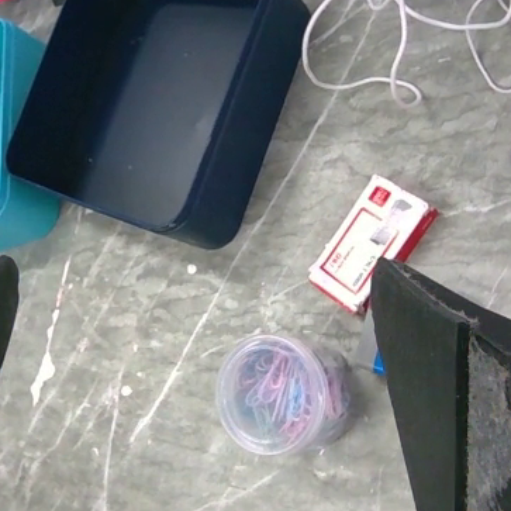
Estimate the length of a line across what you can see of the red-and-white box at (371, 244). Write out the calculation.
True span: about 7.1 cm
Endpoints: (334, 299), (407, 192)
Apparent span = sqrt((407 - 334)^2 + (299 - 192)^2) = 130 px
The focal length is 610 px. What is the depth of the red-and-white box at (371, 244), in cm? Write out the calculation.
Distance from the camera = focal length * true span / apparent span = 610 * 7.1 / 130 = 33.3 cm
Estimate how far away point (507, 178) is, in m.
0.32
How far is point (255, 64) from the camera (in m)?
0.38
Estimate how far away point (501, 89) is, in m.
0.33
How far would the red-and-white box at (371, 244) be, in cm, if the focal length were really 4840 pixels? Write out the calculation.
Distance from the camera = focal length * true span / apparent span = 4840 * 7.1 / 130 = 264.3 cm
